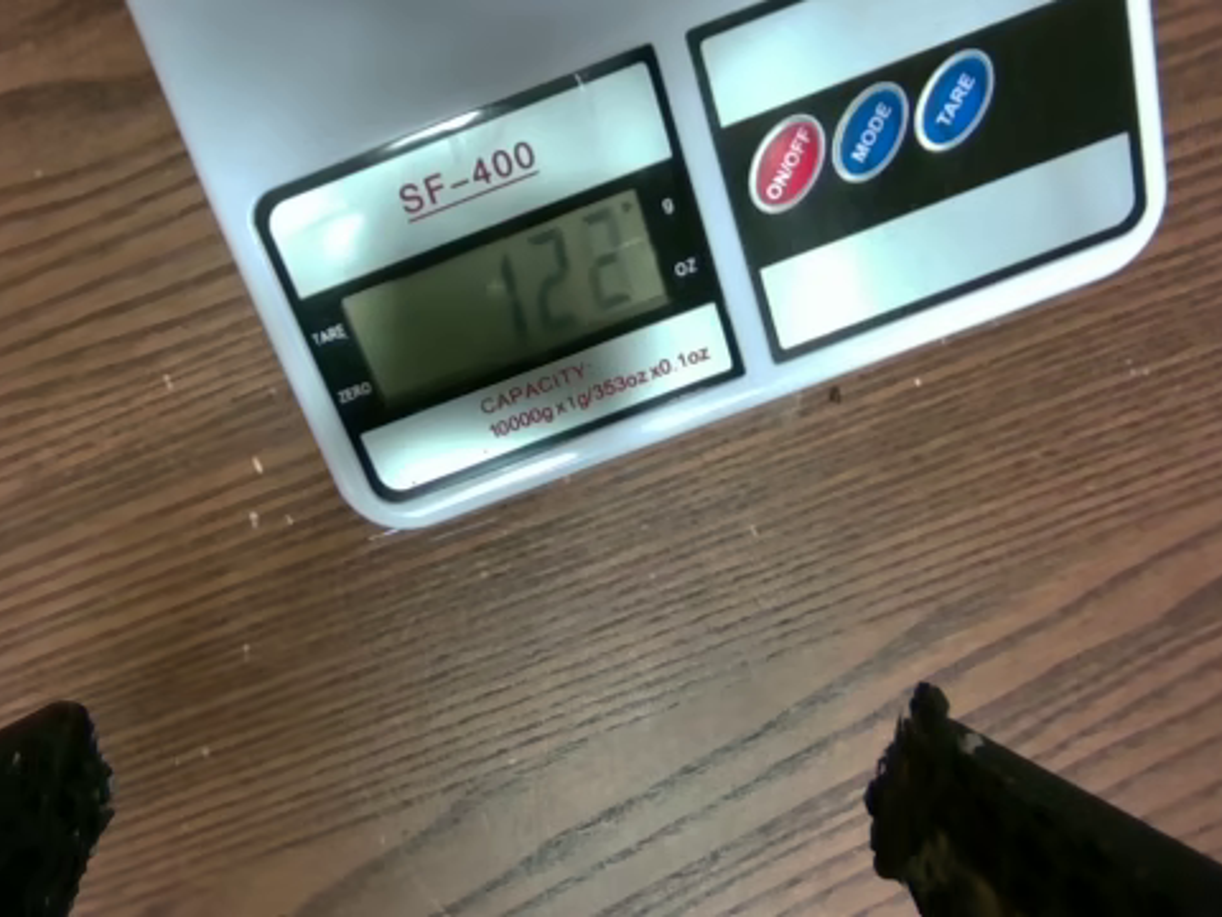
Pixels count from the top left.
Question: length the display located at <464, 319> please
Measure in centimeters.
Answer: 5.1 cm

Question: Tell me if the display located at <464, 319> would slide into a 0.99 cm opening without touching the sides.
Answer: no

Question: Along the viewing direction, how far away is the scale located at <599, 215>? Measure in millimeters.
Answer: 135 mm

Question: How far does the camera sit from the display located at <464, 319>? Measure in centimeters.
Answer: 13.9 cm

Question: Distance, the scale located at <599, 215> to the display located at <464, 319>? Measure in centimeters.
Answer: 2.8 cm

